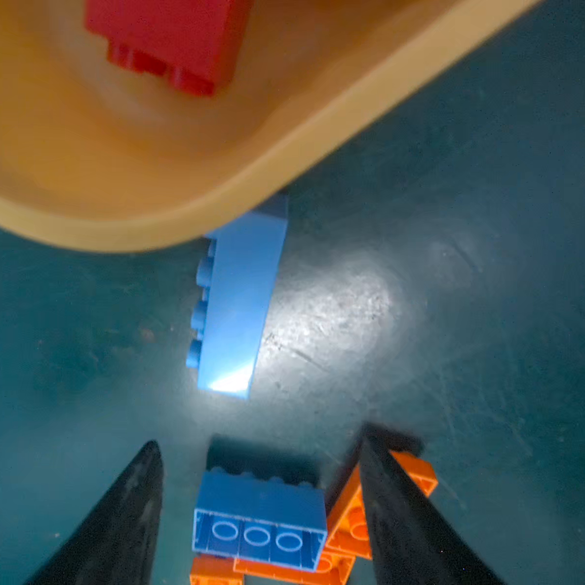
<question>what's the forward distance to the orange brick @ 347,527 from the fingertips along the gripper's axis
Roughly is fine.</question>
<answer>4 cm</answer>
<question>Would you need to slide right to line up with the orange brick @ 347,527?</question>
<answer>Yes</answer>
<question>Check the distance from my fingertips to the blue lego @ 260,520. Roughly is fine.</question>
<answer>8 cm</answer>
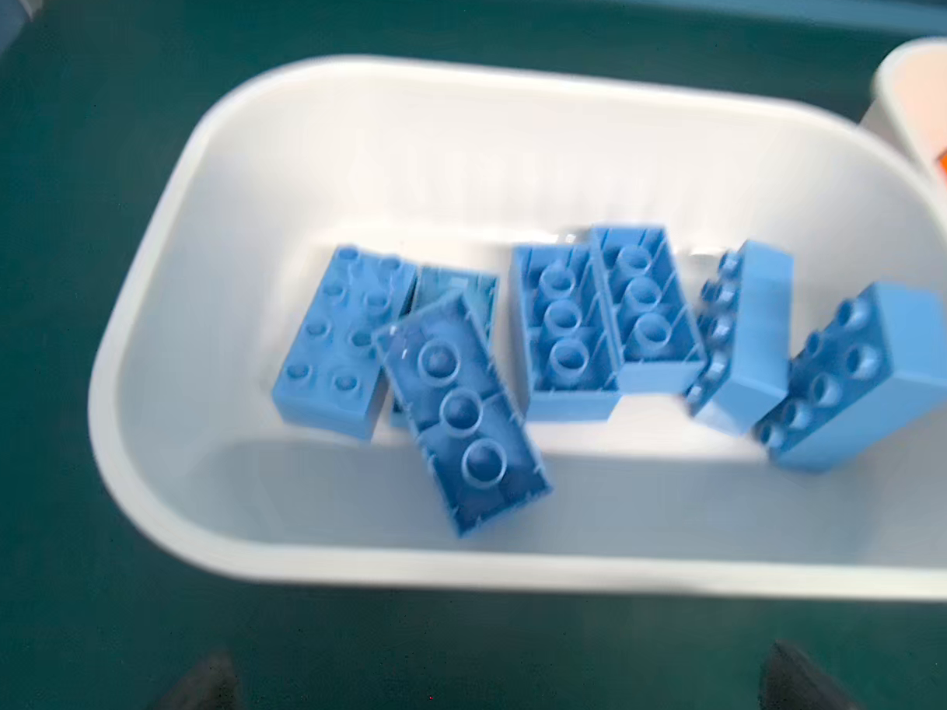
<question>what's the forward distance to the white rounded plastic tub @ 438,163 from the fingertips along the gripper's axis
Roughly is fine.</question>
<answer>15 cm</answer>
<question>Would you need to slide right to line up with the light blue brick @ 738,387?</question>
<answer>Yes</answer>
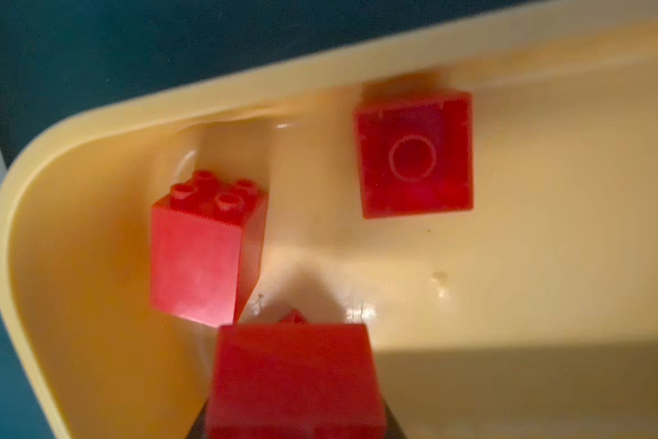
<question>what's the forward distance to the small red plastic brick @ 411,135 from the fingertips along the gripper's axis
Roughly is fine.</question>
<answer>4 cm</answer>
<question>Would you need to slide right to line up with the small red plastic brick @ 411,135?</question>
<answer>Yes</answer>
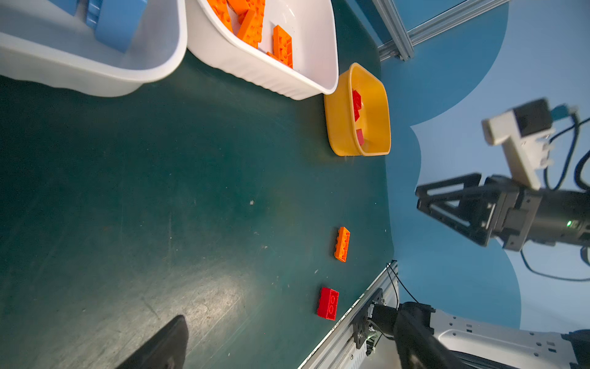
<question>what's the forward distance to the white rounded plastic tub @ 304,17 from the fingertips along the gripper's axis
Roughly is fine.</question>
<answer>36 cm</answer>
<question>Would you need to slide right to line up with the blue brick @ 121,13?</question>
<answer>No</answer>
